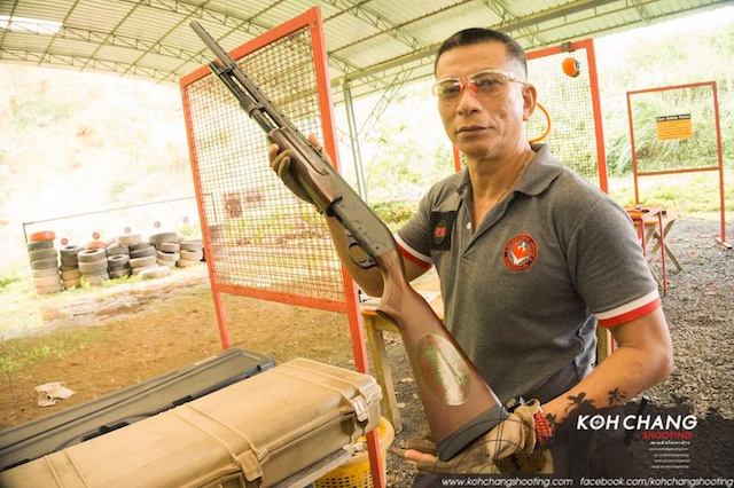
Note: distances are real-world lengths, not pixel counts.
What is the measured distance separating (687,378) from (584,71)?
2.29m

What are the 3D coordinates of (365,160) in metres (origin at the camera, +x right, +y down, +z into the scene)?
(-0.07, -3.62, 20.14)

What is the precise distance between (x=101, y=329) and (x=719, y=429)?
23.9 feet

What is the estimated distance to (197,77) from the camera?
9.00ft

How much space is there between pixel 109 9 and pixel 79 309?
21.7 feet

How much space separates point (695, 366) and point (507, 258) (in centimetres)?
297

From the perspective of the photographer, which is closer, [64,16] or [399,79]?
[64,16]

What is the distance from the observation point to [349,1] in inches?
395

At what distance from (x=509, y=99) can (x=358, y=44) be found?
38.1 feet

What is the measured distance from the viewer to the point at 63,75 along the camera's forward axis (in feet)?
78.5

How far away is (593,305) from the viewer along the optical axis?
1198 millimetres

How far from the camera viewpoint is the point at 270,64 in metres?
2.29

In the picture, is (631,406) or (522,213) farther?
(522,213)

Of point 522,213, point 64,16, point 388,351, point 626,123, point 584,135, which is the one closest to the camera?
point 522,213

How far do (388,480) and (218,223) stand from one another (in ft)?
6.10

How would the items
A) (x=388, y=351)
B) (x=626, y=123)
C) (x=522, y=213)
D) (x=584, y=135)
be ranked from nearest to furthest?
(x=522, y=213) < (x=584, y=135) < (x=388, y=351) < (x=626, y=123)

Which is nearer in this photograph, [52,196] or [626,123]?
[626,123]

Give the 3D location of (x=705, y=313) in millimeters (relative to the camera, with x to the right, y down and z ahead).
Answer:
(3185, 652, 4352)

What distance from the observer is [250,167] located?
2561 millimetres

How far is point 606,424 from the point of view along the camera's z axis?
1100 millimetres

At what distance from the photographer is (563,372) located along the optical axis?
53.1 inches

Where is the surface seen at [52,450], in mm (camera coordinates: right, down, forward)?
(-1078, 709, 1585)

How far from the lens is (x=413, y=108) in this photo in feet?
66.2
